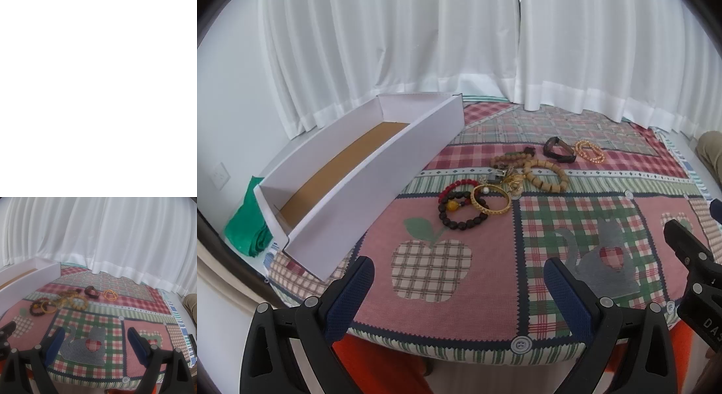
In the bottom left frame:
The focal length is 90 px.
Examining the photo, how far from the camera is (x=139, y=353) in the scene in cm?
7.1

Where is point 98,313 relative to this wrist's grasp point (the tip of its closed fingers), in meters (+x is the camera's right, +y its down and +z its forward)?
(0.002, 0.024, 0.231)

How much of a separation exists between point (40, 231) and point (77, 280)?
24.47 inches

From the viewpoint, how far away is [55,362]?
17.3 centimetres

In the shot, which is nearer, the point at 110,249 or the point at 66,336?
the point at 66,336

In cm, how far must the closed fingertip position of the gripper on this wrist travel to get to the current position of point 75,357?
15.2

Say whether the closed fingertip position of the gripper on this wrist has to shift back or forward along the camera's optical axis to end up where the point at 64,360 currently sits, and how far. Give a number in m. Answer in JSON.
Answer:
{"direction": "forward", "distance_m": 0.059}

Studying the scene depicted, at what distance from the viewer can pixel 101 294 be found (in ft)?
1.514

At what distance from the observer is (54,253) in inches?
26.90

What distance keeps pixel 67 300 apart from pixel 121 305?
24.5 cm

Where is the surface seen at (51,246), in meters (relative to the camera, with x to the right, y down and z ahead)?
(-0.383, -0.413, 0.629)

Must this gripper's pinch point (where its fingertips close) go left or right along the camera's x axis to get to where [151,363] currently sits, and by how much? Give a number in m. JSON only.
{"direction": "right", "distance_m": 0.044}

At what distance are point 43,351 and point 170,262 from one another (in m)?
0.863

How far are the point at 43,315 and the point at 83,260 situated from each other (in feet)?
1.852

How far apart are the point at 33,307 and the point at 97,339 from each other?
0.924 ft

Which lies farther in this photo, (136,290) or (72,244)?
(72,244)

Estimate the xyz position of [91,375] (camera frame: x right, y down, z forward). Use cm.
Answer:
(-1.5, 19.9, 16.6)

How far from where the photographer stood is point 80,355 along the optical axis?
210 mm

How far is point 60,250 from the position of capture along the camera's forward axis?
2.234 ft

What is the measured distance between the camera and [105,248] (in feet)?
1.914

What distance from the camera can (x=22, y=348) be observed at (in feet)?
0.548

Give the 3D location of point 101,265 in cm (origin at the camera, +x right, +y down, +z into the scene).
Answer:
(2.4, -21.8, 64.7)

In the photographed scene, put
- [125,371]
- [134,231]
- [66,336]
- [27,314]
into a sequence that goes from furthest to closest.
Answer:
1. [134,231]
2. [27,314]
3. [66,336]
4. [125,371]

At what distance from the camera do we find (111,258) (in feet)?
2.089

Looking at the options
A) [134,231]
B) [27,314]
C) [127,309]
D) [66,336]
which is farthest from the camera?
[134,231]

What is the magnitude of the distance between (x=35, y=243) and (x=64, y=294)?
67.2 centimetres

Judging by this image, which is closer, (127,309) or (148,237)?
(127,309)
